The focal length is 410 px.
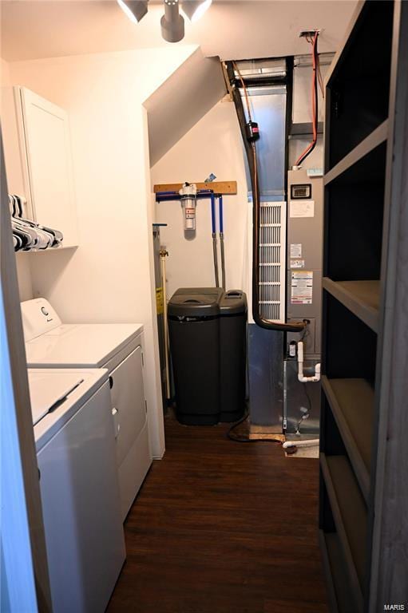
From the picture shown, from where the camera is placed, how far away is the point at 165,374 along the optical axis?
328 centimetres

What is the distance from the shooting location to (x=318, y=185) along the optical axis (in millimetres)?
2525

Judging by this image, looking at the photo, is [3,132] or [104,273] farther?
[104,273]

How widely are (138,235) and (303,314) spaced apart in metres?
1.17

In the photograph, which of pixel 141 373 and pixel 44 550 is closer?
pixel 44 550

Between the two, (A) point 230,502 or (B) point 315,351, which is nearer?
(A) point 230,502

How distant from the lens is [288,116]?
8.27ft

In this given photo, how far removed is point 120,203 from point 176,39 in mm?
883

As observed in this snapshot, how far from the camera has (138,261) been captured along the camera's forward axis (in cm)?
244

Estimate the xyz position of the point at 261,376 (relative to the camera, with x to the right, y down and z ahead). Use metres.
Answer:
(0.39, 0.48, 2.81)

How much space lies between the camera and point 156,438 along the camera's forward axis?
8.54ft

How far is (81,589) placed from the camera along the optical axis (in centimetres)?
136

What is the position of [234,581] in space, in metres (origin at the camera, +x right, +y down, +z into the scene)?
(0.13, 1.15, 1.72)

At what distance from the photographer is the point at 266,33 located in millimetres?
2062

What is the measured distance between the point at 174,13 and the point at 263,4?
0.39 m

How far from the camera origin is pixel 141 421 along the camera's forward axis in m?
2.36

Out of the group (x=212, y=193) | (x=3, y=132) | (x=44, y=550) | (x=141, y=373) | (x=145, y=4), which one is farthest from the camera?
(x=212, y=193)

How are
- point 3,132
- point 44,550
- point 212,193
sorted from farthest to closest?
1. point 212,193
2. point 3,132
3. point 44,550

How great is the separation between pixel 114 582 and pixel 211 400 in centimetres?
148

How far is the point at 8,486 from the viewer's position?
73 centimetres

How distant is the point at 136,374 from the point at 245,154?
5.15 feet

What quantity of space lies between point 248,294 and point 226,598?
1713 millimetres

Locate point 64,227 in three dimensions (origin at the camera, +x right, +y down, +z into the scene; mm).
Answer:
(-776, -437, 2275)
